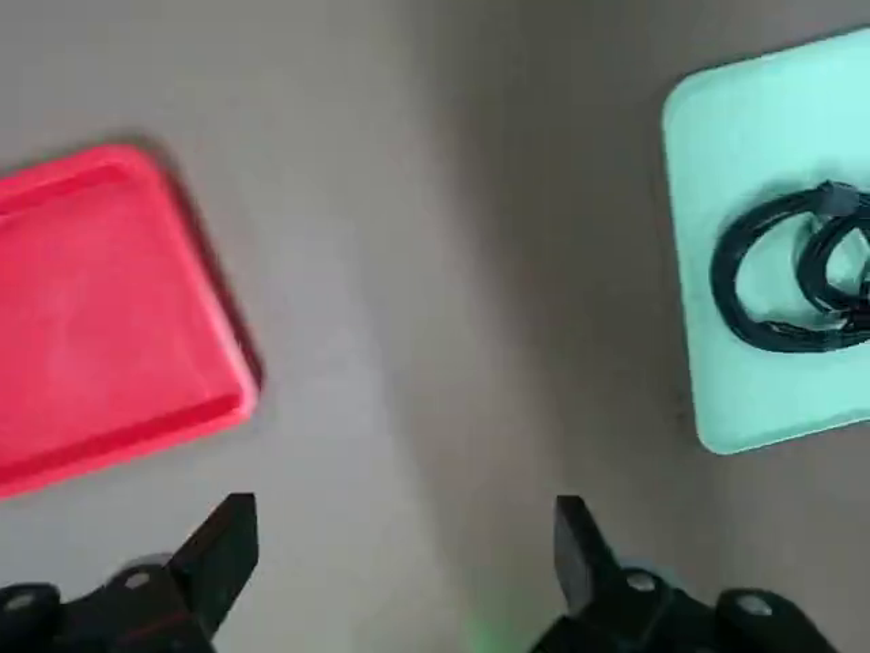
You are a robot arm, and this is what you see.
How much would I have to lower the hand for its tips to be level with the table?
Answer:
13.5 inches.
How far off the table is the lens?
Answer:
18.8 inches.
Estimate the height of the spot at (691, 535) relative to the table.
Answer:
0.0 inches.
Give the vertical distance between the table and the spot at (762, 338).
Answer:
0.6 inches.
